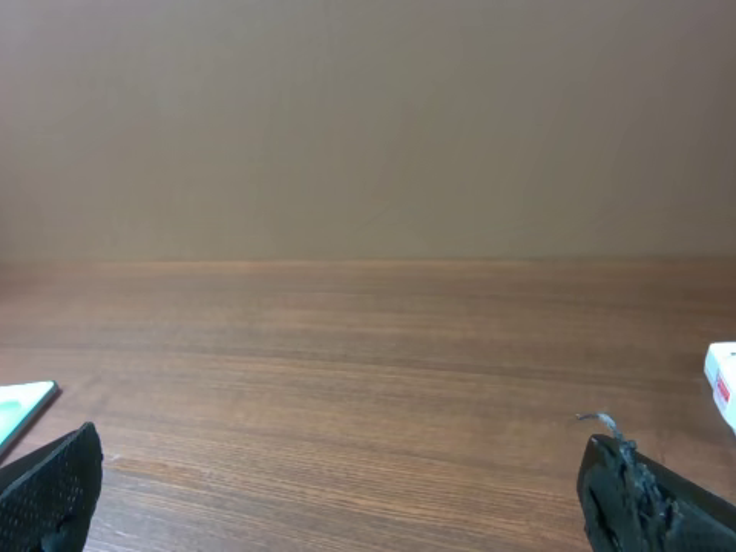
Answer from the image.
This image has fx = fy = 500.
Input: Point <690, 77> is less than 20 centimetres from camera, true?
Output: No.
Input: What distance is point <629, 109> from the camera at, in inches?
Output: 20.3 inches.
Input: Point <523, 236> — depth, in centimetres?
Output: 60.2 centimetres.
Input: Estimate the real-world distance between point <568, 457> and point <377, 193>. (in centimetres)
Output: 38.4 centimetres.
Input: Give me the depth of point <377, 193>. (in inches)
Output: 24.4 inches.
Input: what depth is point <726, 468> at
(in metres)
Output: 0.306 metres.
